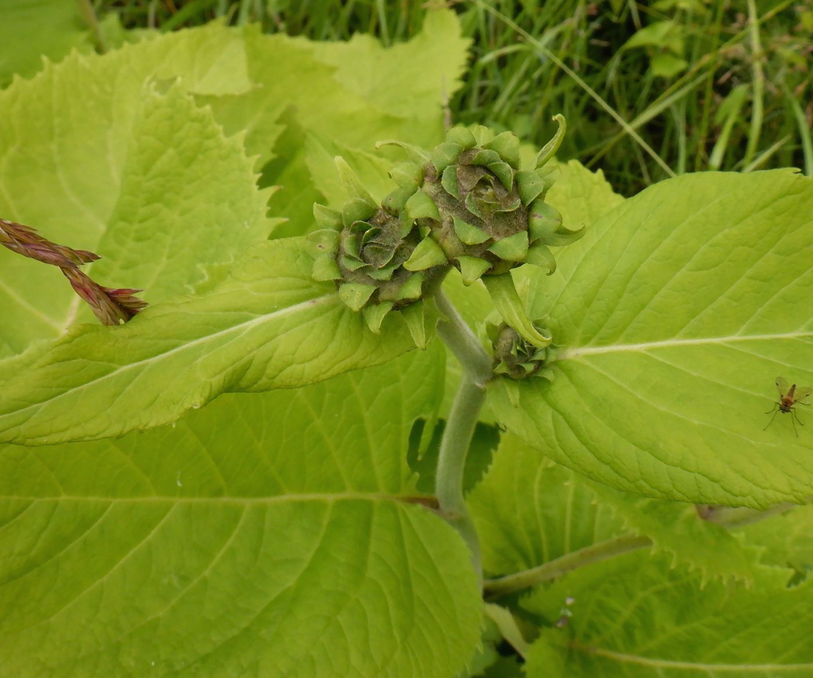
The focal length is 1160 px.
From where this photo was taken, how far away is the hairy stem near x=459, y=424?
25.2 centimeters
Determine whether the green flower bud near x=483, y=202 is narrower than 2 centimeters. True or false?
false
I need the width of the hairy stem near x=459, y=424.
0.6 centimeters
